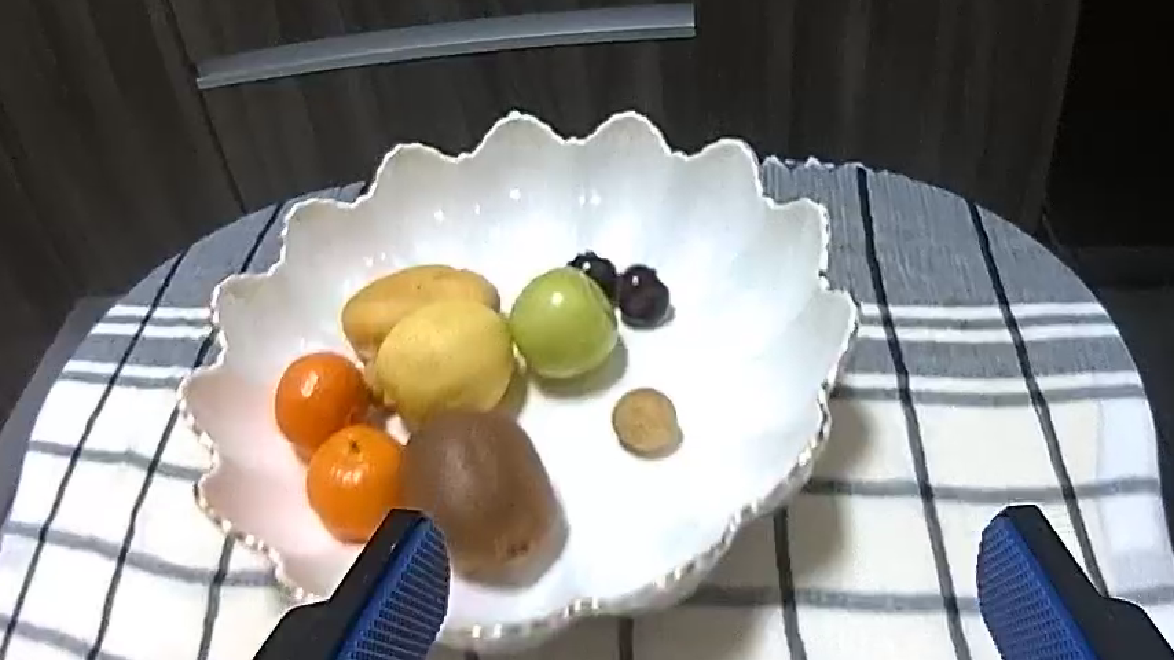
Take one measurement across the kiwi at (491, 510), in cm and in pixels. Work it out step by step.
Physical size: about 6.3 cm
Opposite edges: (431, 421), (527, 564)
Size in the image = sqrt((527 - 431)^2 + (564 - 421)^2) = 172 px
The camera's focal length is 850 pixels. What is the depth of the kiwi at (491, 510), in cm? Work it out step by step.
Distance from the camera = focal length * physical size / size in the image = 850 * 6.3 / 172 = 31.1 cm
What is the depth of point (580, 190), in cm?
43.4
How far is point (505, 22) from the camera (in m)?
0.830
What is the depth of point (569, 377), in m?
0.367
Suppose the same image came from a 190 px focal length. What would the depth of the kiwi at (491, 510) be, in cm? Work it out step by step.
Distance from the camera = focal length * physical size / size in the image = 190 * 6.3 / 172 = 7.0 cm
